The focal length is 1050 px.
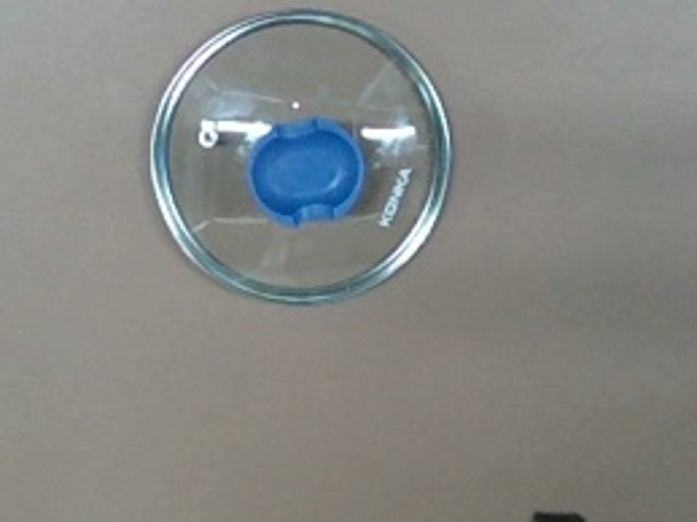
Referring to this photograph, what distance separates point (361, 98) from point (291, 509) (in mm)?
259

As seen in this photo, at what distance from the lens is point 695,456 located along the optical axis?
674mm

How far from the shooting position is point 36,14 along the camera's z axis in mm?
578

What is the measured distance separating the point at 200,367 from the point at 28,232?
13.1 cm

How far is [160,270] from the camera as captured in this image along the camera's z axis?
619 millimetres

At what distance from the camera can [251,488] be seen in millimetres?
656

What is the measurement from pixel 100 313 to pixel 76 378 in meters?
0.043

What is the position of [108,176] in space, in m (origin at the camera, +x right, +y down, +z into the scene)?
(-0.141, -0.050, 0.603)

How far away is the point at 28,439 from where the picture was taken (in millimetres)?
637

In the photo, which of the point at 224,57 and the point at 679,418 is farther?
the point at 679,418

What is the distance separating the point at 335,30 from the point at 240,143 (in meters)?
0.085

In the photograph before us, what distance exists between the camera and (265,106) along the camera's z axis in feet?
1.972

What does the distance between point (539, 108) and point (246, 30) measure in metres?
0.177

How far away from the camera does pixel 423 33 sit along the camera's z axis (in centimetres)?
59.9

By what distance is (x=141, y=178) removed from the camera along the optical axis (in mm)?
605

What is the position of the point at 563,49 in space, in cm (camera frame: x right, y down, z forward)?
(12.5, -12.4, 60.7)

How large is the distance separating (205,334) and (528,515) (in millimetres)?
233

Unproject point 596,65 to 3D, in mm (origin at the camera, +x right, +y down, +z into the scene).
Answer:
(144, -115, 611)

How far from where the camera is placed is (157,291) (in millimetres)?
622

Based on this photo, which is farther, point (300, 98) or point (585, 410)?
point (585, 410)

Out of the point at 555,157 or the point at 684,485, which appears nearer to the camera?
the point at 555,157
